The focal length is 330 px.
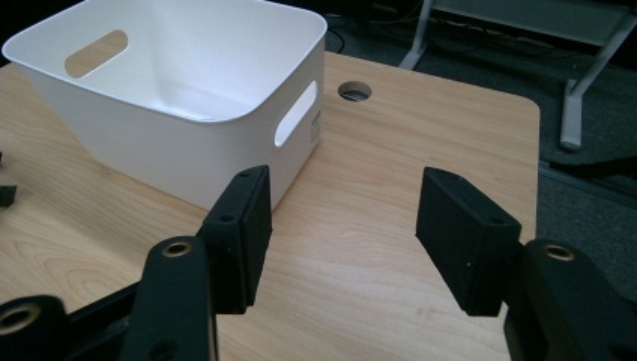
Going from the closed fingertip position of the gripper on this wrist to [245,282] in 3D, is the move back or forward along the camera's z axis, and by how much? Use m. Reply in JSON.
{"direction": "back", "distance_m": 0.035}

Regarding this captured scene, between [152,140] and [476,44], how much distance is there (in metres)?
1.91

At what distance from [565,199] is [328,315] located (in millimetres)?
1199

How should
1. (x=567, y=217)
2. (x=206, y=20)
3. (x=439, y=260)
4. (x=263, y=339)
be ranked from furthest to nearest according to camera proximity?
1. (x=567, y=217)
2. (x=206, y=20)
3. (x=263, y=339)
4. (x=439, y=260)

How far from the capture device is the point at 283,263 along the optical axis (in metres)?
0.31

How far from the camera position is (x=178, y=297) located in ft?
0.18

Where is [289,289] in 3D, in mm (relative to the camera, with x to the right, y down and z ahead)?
(-26, 99, 296)

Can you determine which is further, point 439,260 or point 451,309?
point 451,309

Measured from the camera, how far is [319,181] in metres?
0.37

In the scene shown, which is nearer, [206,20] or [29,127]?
[206,20]

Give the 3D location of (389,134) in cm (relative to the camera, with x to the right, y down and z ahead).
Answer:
(9.3, -5.9, 42.1)

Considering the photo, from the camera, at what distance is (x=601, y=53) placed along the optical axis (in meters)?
1.32

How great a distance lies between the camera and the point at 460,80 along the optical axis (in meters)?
1.54

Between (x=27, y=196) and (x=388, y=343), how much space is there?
0.41 metres

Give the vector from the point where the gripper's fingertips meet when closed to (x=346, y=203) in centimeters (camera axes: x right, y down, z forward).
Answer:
(2.2, 1.9, 24.2)

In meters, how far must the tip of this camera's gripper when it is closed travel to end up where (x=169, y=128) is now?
0.18

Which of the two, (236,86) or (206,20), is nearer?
(206,20)

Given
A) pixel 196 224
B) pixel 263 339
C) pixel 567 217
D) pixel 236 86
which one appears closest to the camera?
pixel 263 339

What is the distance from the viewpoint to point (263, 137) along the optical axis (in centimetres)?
25.0

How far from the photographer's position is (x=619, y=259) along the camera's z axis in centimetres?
99.0

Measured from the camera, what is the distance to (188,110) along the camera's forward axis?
448 millimetres

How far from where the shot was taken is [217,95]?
0.46 m

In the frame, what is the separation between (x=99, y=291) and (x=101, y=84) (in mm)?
231

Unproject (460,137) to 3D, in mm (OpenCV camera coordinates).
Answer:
(183, -55, 417)

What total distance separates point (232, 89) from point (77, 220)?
0.779 feet

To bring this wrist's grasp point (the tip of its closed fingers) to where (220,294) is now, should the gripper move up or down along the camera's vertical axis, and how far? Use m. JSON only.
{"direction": "down", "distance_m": 0.020}

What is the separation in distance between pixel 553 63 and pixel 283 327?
1.95 metres
